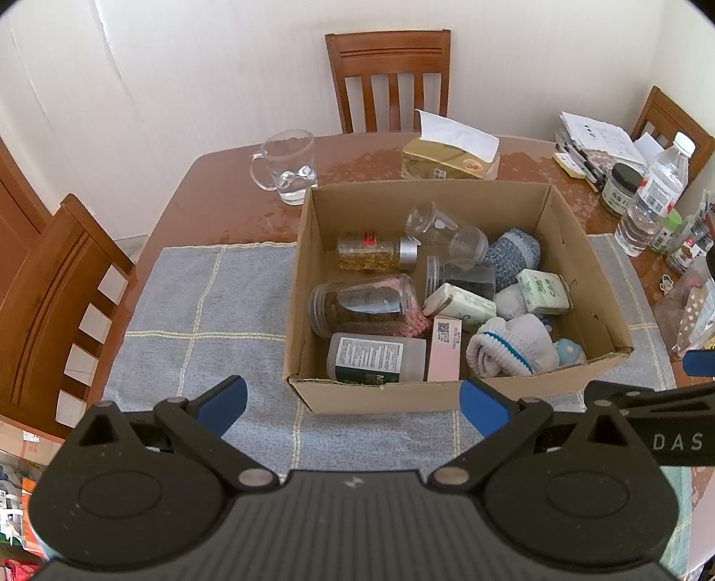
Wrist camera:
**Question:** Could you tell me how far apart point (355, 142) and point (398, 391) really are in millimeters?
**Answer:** 512 mm

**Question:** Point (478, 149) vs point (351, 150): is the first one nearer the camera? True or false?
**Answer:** true

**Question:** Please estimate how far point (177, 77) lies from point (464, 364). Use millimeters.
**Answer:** 1253 mm

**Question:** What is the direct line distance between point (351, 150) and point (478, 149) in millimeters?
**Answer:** 239 mm

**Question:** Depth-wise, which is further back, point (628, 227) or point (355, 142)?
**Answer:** point (355, 142)

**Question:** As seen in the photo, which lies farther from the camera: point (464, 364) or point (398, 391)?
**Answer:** point (464, 364)

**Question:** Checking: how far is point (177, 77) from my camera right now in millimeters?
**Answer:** 857 mm

